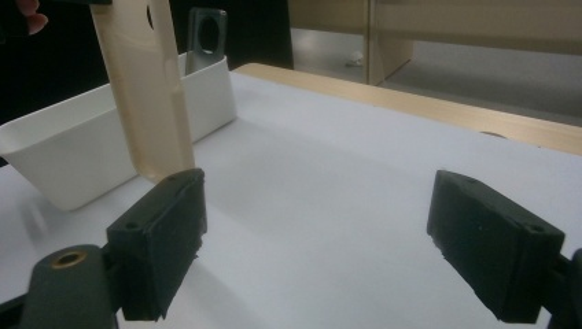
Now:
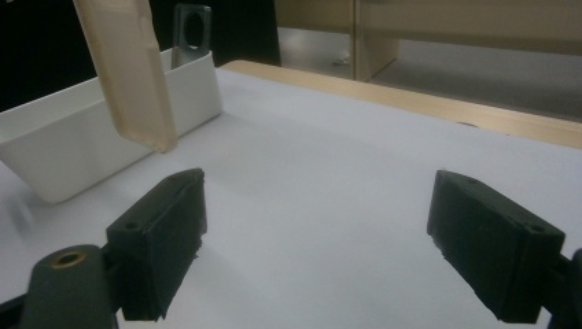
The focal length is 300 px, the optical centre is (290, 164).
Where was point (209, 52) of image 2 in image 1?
[223, 57]
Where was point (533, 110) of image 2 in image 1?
[554, 114]
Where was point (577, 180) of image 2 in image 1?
out of view
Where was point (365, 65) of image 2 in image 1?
[379, 66]
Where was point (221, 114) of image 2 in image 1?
[235, 120]
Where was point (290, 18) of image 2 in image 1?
[303, 19]
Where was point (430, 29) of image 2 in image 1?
[446, 30]
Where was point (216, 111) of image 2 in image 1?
[230, 117]
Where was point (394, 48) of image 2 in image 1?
[409, 49]
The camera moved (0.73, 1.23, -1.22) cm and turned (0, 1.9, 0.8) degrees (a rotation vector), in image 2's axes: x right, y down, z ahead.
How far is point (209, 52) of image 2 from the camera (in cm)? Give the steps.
Same point in image 1: (223, 57)
Lens distortion: small
With the camera's turn undone = (223, 57) rotated by (0, -1.9, -0.8) degrees = (211, 57)
Shift in y = 57 − 52 = 5 px, too small to triangulate
Estimated depth ≈ 42.6 cm
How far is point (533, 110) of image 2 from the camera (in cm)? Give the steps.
Same point in image 1: (554, 114)
Lens distortion: small
With the camera's turn undone = (554, 114) rotated by (0, -1.9, -0.8) degrees = (536, 112)
Shift in x = 536 − 533 = 3 px, too small to triangulate
Estimated depth ≈ 152.7 cm
